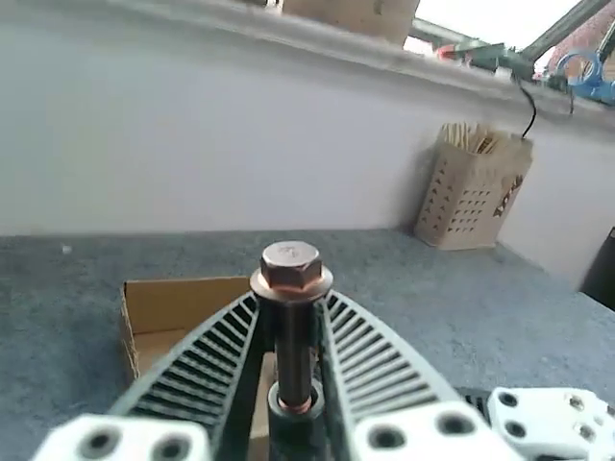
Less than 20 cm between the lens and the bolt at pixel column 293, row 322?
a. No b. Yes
b.
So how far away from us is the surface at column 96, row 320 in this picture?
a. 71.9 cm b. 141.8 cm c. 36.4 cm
c.
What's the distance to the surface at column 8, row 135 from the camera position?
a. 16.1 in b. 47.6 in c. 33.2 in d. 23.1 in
a.
